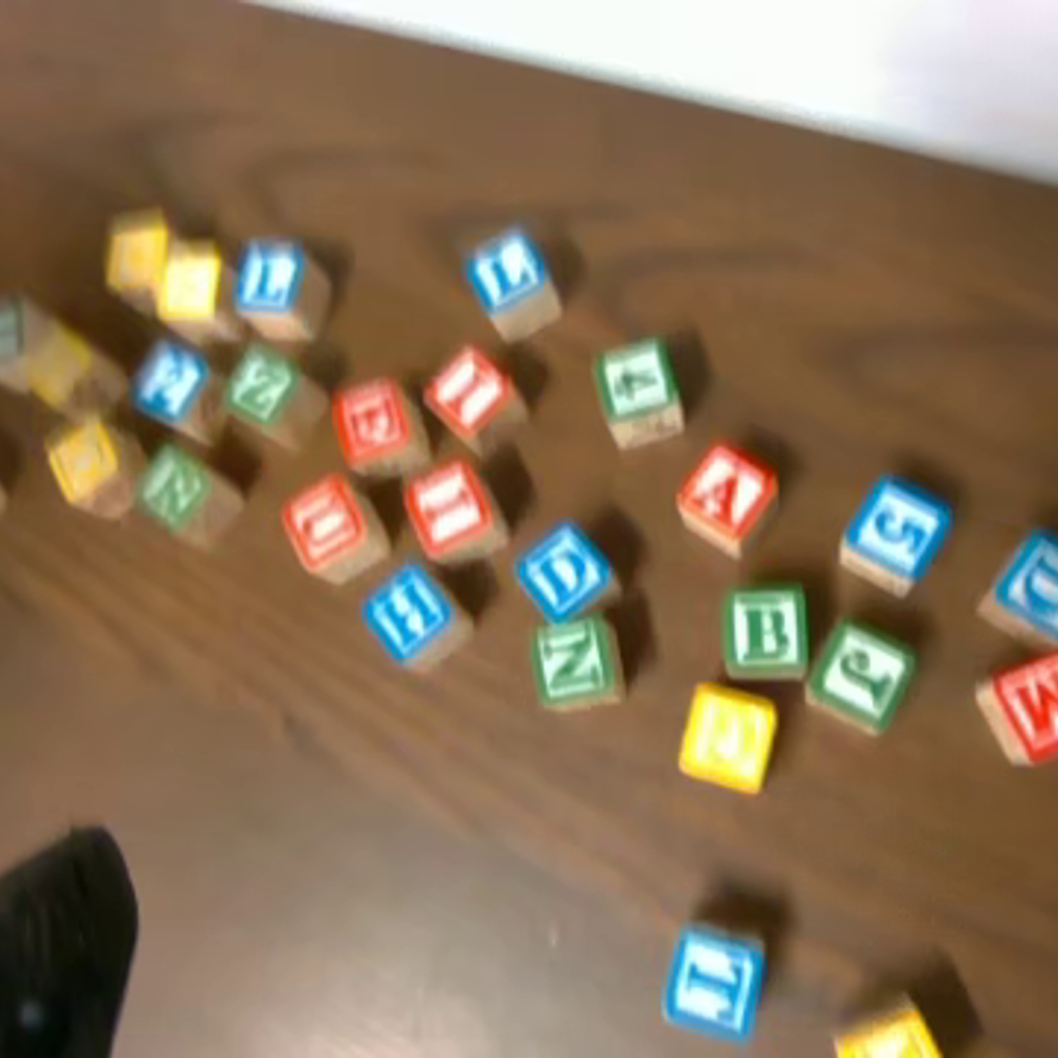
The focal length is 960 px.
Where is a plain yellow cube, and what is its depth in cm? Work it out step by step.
Pixel: (730, 718)
Edge pixels: (717, 782), (740, 691)
Apparent span = √((740 − 717)² + (782 − 691)²) = 94 px
True span ≈ 3.4 cm
Depth = focal length × true span / apparent span = 960 × 3.4 / 94 = 34.7 cm
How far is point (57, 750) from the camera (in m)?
0.44
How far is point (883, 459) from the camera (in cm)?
39.5
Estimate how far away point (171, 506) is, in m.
0.42
